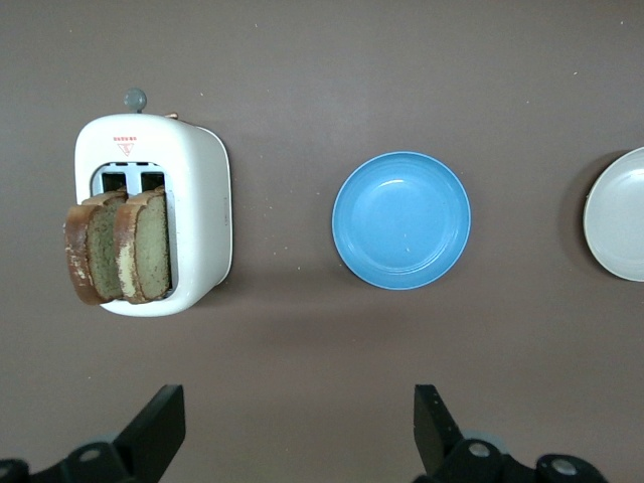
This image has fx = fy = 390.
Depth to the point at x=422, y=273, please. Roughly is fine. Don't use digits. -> five hundred seventy-nine millimetres
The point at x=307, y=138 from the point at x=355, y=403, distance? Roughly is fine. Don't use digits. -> four hundred twenty-one millimetres
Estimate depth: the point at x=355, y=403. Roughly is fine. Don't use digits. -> six hundred twenty-nine millimetres
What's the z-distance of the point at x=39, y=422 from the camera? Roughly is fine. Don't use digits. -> six hundred thirty-four millimetres
